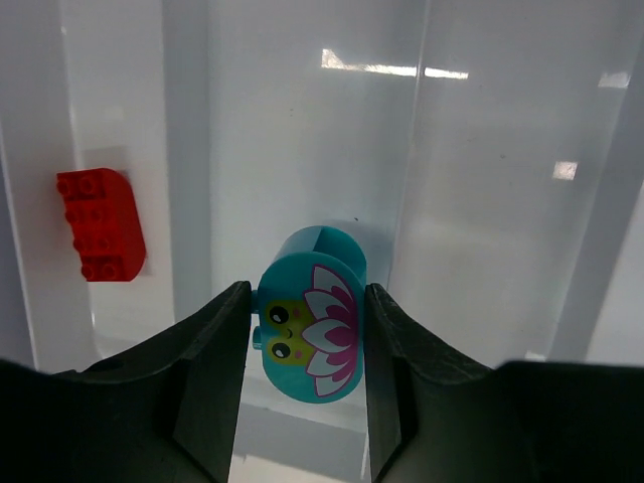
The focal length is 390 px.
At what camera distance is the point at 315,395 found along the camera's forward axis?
14.7cm

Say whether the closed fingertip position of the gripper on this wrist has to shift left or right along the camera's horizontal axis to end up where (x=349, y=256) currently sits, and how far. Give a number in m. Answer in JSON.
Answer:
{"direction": "right", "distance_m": 0.019}

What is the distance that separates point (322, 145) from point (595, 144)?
0.12 meters

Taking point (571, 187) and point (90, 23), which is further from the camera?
point (90, 23)

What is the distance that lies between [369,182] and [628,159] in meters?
0.10

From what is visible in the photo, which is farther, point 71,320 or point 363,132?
point 71,320

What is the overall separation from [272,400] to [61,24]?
24.1cm

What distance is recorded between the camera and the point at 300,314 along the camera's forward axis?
0.452ft

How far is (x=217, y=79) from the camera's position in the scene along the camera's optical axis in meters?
0.19

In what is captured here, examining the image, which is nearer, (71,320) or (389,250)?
(389,250)

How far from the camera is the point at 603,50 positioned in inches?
5.85

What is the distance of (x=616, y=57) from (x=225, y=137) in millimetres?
170

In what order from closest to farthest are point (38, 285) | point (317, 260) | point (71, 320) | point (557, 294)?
1. point (317, 260)
2. point (557, 294)
3. point (38, 285)
4. point (71, 320)

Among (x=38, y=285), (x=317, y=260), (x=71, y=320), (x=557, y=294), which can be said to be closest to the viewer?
(x=317, y=260)

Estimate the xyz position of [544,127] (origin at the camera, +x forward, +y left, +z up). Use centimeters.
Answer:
(16.1, -9.4, 5.0)

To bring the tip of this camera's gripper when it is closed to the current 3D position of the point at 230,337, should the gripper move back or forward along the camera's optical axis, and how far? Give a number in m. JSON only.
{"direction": "back", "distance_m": 0.034}

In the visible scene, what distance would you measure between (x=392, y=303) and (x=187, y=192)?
0.467ft

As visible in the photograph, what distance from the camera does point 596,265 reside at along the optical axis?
17.1 cm

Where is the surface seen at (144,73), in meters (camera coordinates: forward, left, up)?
(0.203, 0.091, 0.091)

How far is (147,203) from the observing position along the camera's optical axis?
0.23 m

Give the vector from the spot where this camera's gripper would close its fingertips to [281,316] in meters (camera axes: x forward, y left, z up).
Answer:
(-0.010, 0.007, -0.007)

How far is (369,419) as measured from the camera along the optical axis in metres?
0.12

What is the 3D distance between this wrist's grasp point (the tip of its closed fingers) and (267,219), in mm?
69

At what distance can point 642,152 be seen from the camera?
155 millimetres

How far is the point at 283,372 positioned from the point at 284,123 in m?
0.12

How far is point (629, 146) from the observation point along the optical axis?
155mm

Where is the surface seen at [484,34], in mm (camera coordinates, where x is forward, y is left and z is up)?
(158, -68, 87)
